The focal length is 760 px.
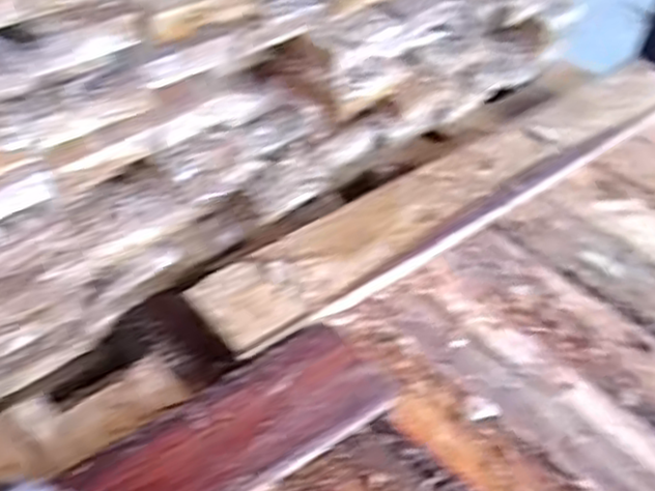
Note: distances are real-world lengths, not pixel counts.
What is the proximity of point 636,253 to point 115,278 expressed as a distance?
421 millimetres

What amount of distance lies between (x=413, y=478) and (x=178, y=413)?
150mm

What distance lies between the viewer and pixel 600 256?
2.031ft

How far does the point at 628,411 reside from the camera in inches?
20.34

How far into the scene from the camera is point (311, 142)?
63.4cm

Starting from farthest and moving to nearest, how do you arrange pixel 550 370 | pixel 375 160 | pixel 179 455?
1. pixel 375 160
2. pixel 550 370
3. pixel 179 455

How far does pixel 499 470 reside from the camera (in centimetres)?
47.8

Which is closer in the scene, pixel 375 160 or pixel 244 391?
pixel 244 391

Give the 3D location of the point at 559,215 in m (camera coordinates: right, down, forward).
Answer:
(0.200, -0.026, 0.655)

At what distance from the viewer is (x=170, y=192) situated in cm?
52.0

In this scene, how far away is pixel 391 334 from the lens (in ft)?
1.786

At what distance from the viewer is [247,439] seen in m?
0.446

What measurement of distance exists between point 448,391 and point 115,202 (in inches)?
10.19

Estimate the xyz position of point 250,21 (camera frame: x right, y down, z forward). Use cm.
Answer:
(-4.9, -14.3, 47.9)

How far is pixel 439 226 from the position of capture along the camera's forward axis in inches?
23.58

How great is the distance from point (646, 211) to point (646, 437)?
0.798 ft

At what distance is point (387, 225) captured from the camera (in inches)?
23.99

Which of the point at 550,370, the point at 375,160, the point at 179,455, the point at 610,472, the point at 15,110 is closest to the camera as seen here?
the point at 15,110

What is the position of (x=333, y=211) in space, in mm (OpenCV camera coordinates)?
(5, -29, 648)

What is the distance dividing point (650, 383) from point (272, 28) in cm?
35.8

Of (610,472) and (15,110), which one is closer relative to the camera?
(15,110)

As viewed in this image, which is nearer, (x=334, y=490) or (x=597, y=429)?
(x=334, y=490)

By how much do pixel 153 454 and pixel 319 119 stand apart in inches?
12.29
